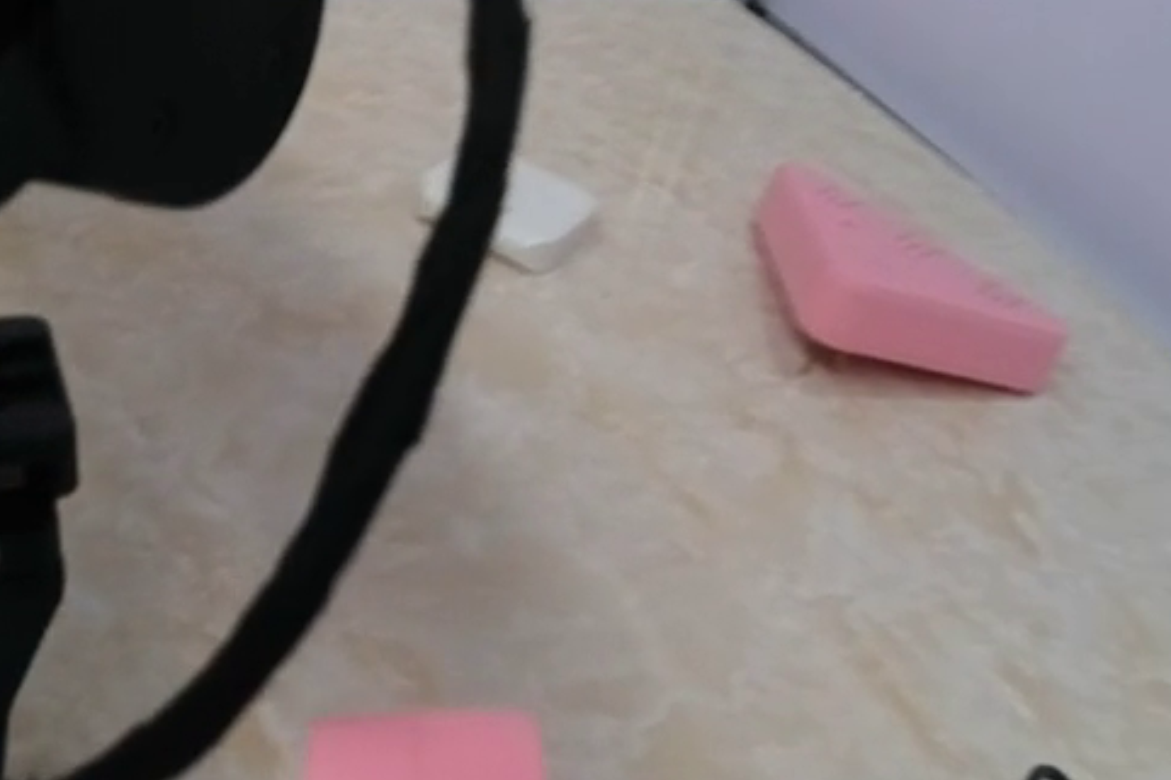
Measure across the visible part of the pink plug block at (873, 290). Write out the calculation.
Actual size ≈ 14.5 cm
Edge pixels: (755, 220), (1041, 390)
Apparent size = sqrt((1041 - 755)^2 + (390 - 220)^2) = 333 px
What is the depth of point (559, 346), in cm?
46.1
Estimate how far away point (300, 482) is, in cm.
38.5
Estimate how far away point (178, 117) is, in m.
0.151
